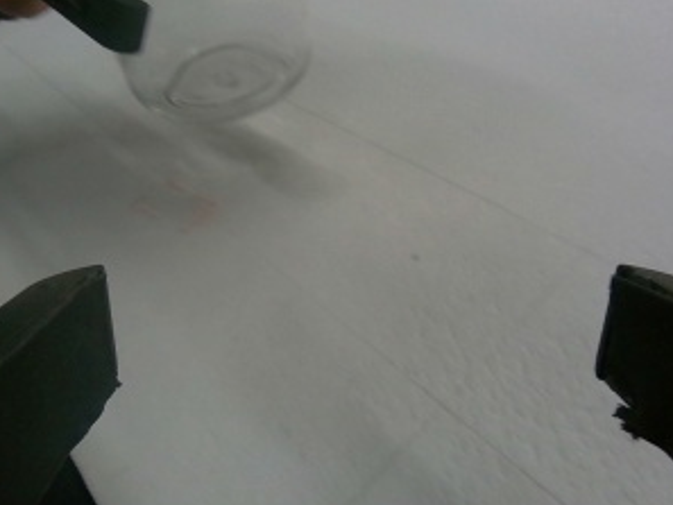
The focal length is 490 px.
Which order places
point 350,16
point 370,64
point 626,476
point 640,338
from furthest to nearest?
1. point 350,16
2. point 370,64
3. point 626,476
4. point 640,338

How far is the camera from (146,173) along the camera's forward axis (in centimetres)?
29.3

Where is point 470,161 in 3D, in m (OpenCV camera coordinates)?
(0.071, -0.048, 0.266)

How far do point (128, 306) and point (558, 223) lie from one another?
0.675 ft

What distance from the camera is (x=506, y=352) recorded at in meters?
0.20

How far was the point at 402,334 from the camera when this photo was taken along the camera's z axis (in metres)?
0.20

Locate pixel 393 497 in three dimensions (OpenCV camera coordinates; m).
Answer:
(0.019, 0.082, 0.166)

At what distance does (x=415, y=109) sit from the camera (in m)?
0.30

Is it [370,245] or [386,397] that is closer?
[386,397]

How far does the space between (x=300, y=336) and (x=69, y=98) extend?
29.2cm

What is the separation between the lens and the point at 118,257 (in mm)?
250

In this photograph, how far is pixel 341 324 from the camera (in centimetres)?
21.1

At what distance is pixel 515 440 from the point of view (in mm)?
174

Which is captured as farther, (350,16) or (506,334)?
(350,16)

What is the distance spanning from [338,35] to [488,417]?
0.30m

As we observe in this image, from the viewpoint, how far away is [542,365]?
19.1cm

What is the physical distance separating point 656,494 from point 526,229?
115mm
